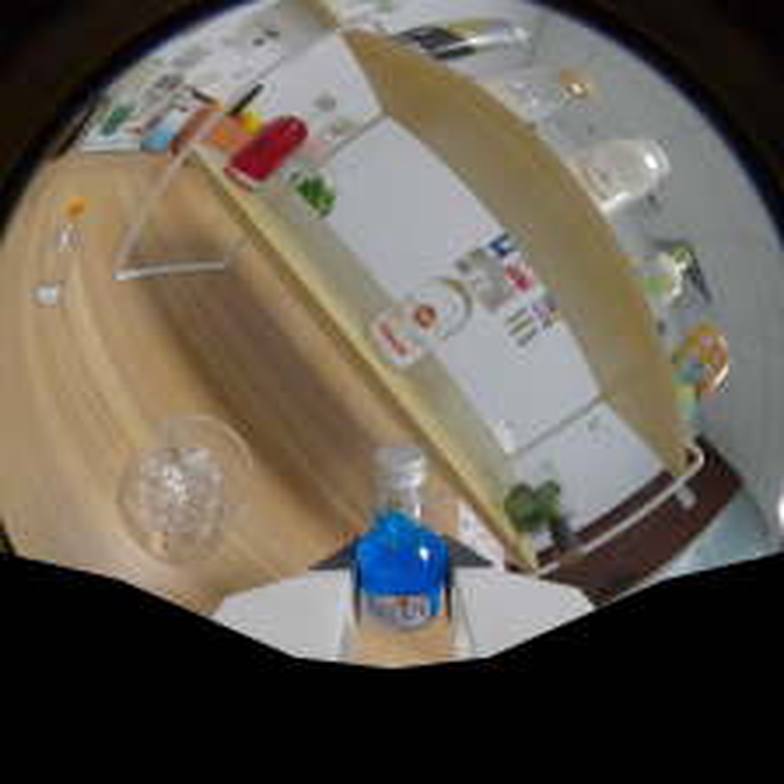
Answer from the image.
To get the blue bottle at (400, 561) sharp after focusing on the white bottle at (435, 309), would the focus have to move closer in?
yes
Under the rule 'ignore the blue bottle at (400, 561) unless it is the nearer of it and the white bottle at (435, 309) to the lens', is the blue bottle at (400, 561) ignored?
no
